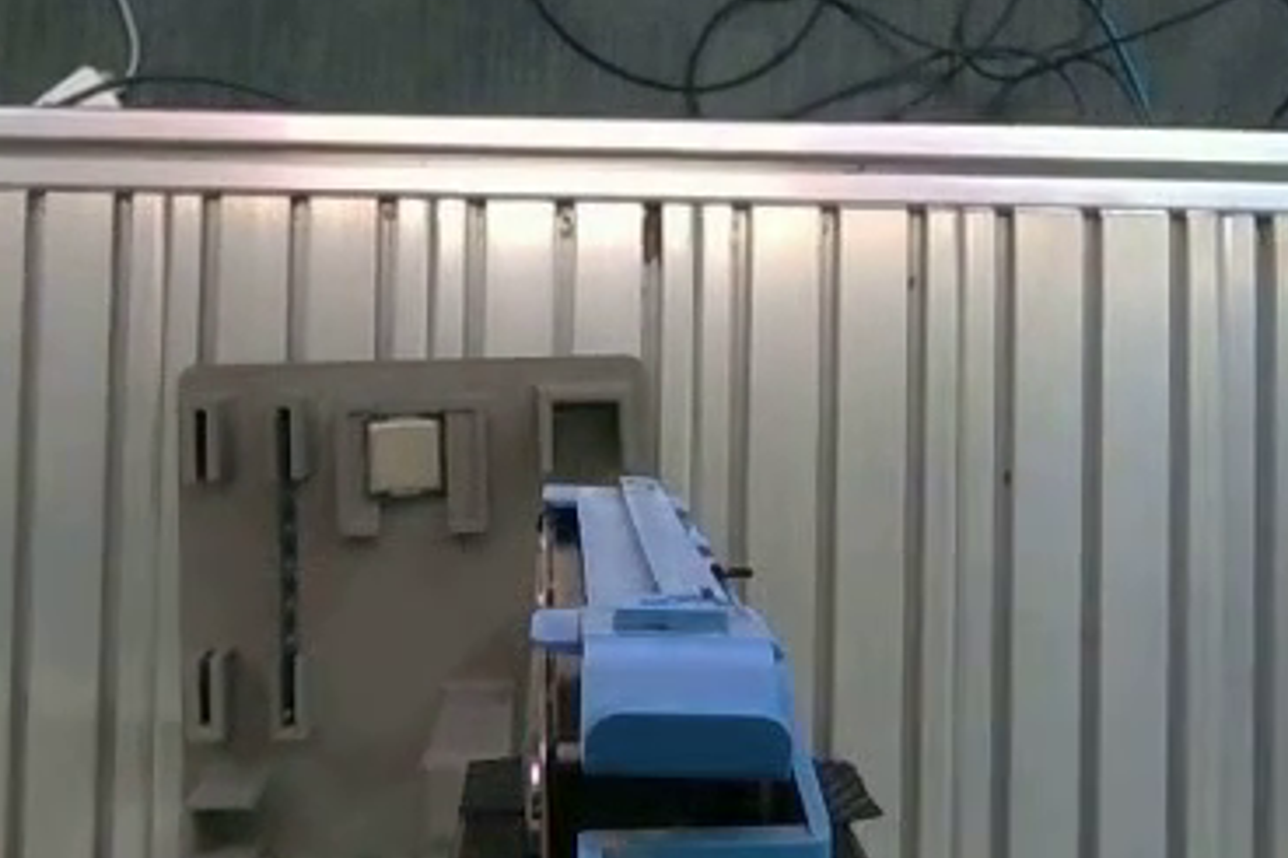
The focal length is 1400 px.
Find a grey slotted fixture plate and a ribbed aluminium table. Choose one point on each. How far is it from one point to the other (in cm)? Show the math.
Grey slotted fixture plate: pixel (260, 621), depth ≈ 60.8 cm
Ribbed aluminium table: pixel (1128, 481), depth ≈ 62.5 cm
Gap in the image plane ≈ 39.2 cm
Depth gap = 62.5 - 60.8 = 1.7 cm
Distance = sqrt(gap in the image plane^2 + depth gap^2) = sqrt(39.2^2 + 1.7^2) = 39.2 cm
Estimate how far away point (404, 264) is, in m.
0.629
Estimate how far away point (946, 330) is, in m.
0.629
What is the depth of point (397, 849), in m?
0.605
